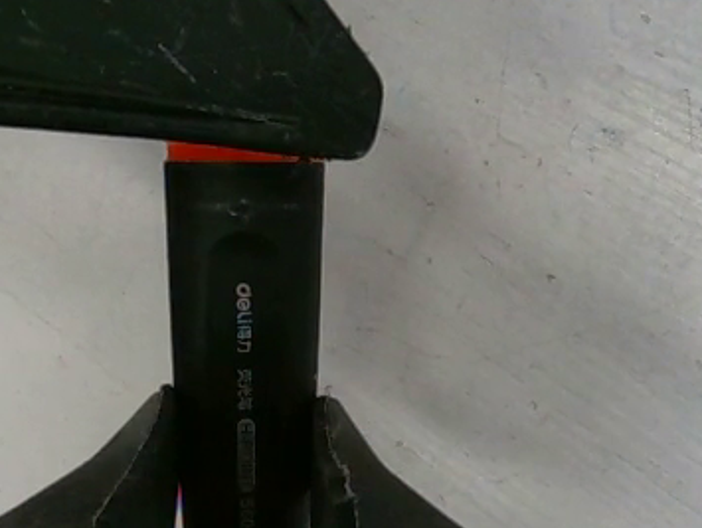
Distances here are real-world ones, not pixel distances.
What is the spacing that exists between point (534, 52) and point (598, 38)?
0.051 feet

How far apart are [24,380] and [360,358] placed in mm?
129

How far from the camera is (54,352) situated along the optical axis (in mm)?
266

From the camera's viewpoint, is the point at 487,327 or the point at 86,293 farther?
the point at 86,293

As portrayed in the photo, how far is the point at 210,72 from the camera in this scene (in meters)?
0.11

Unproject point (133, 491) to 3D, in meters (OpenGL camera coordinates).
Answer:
(-0.028, -0.029, -0.095)

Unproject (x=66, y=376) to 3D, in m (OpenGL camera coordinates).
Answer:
(-0.101, -0.040, -0.264)

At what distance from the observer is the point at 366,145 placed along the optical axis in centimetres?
12.0

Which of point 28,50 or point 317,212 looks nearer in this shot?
point 28,50

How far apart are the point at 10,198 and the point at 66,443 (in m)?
0.09

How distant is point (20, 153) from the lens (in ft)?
0.87

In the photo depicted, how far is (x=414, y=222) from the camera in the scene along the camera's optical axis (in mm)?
223

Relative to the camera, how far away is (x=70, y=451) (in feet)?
0.87

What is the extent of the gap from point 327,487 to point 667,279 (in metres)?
0.14

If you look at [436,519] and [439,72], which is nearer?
[436,519]

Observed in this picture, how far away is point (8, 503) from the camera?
0.906 feet

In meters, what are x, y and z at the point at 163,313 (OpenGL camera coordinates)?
(-0.062, -0.016, -0.250)

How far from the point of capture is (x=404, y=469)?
0.743 feet

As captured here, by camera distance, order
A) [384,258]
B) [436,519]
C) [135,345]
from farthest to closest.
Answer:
[135,345]
[384,258]
[436,519]

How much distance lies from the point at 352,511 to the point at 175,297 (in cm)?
5.8

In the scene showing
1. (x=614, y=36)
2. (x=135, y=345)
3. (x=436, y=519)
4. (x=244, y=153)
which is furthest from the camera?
(x=135, y=345)

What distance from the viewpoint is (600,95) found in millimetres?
206

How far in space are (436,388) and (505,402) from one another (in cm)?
2.0
